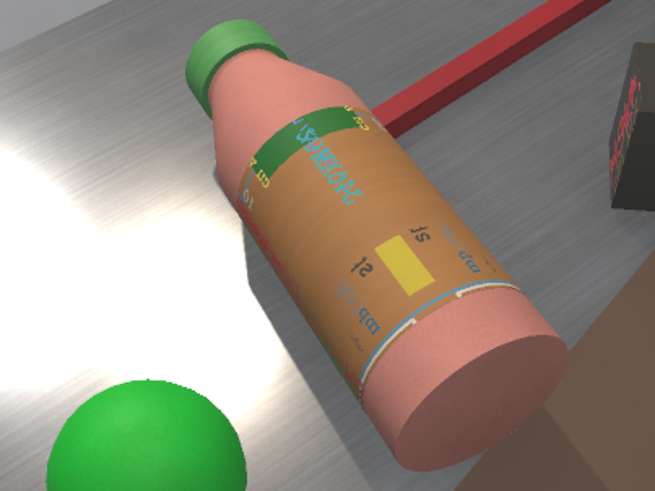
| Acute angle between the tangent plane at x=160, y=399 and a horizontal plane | 29 deg |
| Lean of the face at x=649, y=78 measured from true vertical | 90 deg |
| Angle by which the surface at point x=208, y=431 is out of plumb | 42 deg |
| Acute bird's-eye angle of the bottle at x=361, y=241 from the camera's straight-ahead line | 24 deg |
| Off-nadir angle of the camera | 41 deg |
